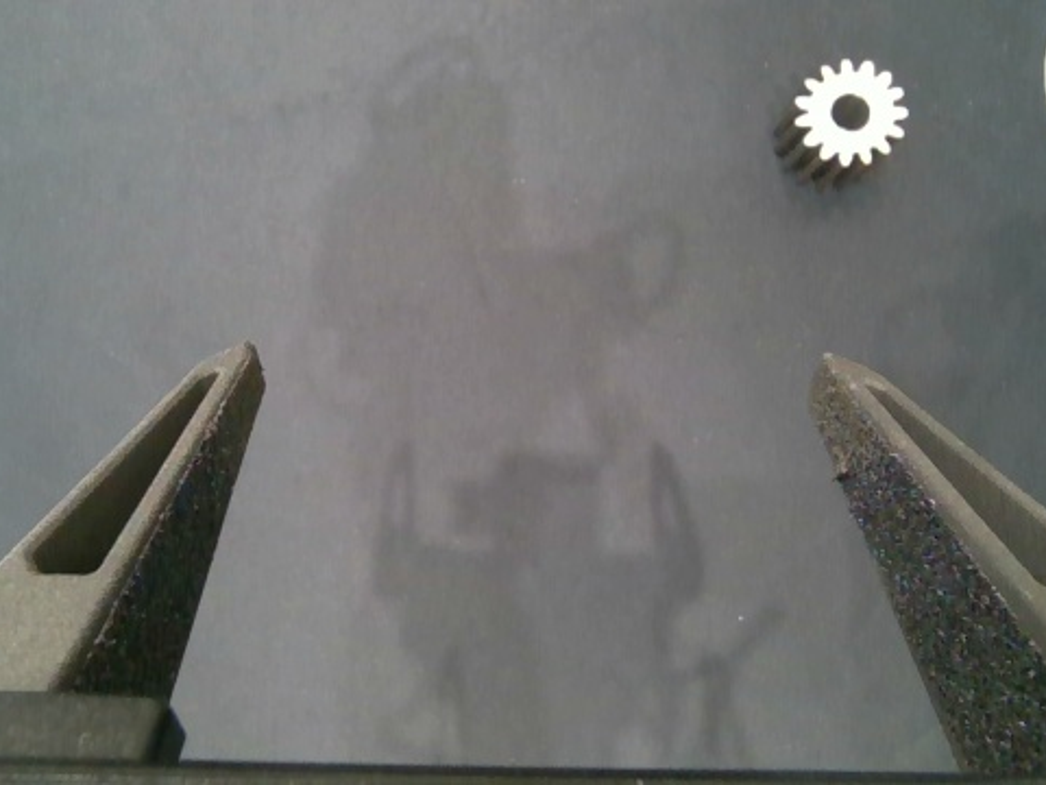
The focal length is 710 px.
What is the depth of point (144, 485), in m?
0.093
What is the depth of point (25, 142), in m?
0.320
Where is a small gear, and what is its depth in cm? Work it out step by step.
Position in the image: (837, 127)
Opposite edges: (805, 81), (872, 161)
Apparent size = sqrt((872 - 805)^2 + (161 - 81)^2) = 104 px
Physical size: about 4.1 cm
Depth = focal length * physical size / apparent size = 710 * 4.1 / 104 = 28.0 cm
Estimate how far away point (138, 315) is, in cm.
31.1
